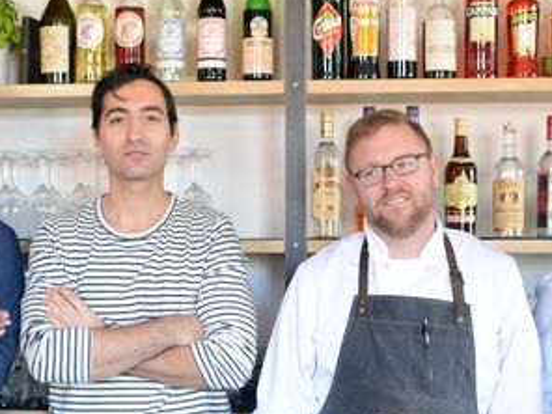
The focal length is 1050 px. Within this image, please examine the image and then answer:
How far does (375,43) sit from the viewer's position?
2.48 m

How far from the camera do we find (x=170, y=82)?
2.47m

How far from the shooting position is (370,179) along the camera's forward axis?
191 centimetres

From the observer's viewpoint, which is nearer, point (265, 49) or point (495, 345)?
point (495, 345)

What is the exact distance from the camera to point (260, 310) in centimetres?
271

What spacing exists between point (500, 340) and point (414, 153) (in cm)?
37

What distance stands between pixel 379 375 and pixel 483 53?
37.8 inches

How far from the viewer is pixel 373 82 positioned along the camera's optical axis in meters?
2.40

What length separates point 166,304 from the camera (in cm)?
186

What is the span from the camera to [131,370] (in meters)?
1.78

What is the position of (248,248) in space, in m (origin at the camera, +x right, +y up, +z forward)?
(-0.06, -0.10, 2.42)

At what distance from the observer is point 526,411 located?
1833 millimetres

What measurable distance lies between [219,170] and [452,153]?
60 centimetres

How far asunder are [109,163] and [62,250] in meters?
0.18

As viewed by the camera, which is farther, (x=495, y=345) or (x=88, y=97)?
(x=88, y=97)

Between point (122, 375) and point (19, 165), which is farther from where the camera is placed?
point (19, 165)

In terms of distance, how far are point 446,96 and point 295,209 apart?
48 cm

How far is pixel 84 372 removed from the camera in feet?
5.76

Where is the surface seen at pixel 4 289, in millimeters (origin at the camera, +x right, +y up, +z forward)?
(-504, -154, 1938)

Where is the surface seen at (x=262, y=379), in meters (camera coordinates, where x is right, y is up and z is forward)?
(-0.03, -0.32, 1.94)

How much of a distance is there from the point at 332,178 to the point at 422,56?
1.21ft
